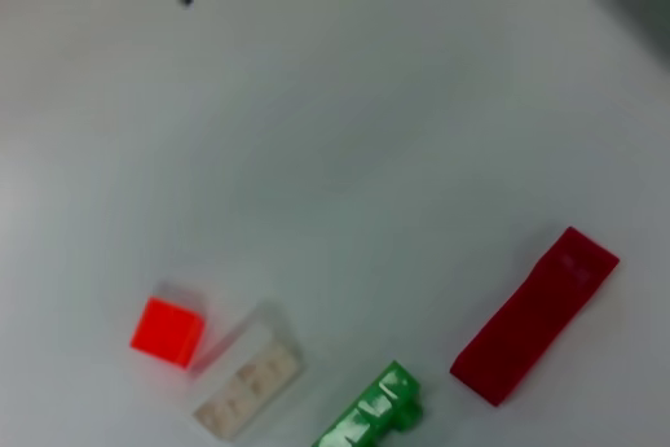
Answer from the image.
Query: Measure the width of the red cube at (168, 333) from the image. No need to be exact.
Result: 2 cm
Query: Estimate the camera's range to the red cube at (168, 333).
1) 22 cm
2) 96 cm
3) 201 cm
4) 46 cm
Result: 1
